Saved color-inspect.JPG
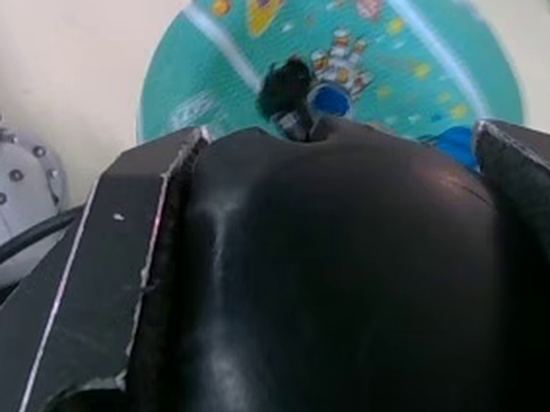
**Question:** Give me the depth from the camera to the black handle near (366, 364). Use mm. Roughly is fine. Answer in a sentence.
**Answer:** The black handle near (366, 364) lies at roughly 67mm from the camera.

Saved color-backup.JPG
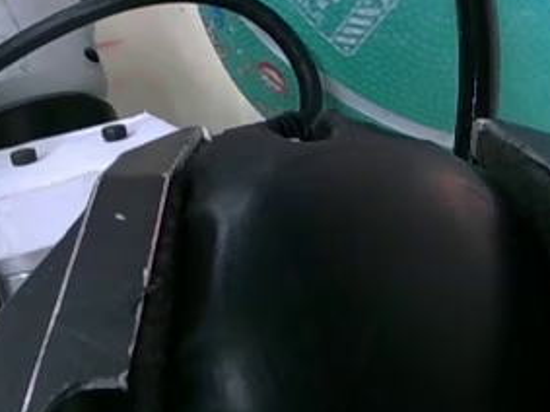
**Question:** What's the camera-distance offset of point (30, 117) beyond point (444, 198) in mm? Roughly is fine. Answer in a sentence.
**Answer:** Seen from the camera, point (30, 117) lies further off than point (444, 198) by about 137mm.

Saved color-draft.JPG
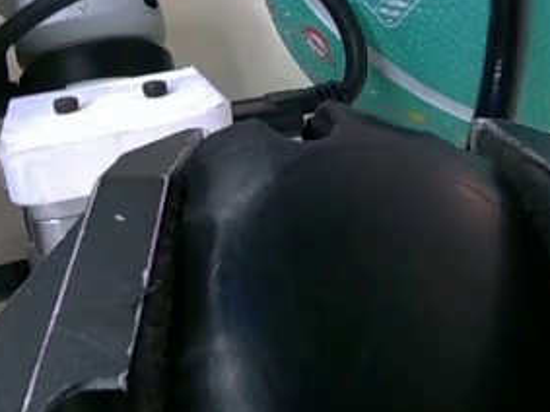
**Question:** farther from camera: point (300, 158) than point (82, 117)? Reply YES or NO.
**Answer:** NO

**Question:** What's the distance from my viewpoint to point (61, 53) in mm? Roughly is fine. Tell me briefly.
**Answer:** In this image, the depth of point (61, 53) is roughly 213mm.

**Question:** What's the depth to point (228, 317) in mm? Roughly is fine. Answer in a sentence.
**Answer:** From where the picture was taken, point (228, 317) is about 68mm away.

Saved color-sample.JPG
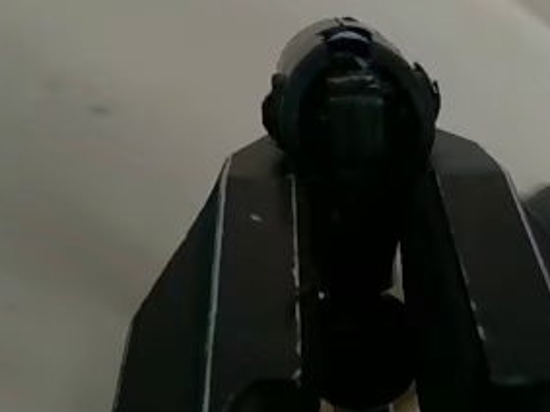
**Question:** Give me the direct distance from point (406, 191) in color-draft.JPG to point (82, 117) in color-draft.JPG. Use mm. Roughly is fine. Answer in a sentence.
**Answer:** A string stretched from point (406, 191) in color-draft.JPG to point (82, 117) in color-draft.JPG would measure 119mm.

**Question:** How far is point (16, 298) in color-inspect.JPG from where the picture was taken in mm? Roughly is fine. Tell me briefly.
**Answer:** From the lens, point (16, 298) in color-inspect.JPG is about 67mm away.

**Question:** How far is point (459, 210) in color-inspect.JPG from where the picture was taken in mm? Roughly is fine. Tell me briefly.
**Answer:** The depth at point (459, 210) in color-inspect.JPG is 76mm.

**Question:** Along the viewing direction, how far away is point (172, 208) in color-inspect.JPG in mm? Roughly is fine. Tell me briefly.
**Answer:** The camera is separated from point (172, 208) in color-inspect.JPG by 77mm.

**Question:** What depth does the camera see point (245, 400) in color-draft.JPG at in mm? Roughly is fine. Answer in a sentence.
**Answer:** Along the camera's viewing axis, point (245, 400) in color-draft.JPG is 66mm out.

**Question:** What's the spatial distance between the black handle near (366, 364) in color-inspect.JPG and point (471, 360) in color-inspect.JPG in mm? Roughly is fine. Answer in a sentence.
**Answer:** Taking depth into account, the black handle near (366, 364) in color-inspect.JPG and point (471, 360) in color-inspect.JPG are 9mm apart.

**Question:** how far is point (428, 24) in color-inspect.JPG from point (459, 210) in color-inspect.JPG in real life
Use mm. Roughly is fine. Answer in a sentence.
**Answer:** The distance separating point (459, 210) in color-inspect.JPG and point (428, 24) in color-inspect.JPG is roughly 230mm.

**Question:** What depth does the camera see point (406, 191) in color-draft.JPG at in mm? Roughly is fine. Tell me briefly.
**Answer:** The depth of point (406, 191) in color-draft.JPG is 74mm.

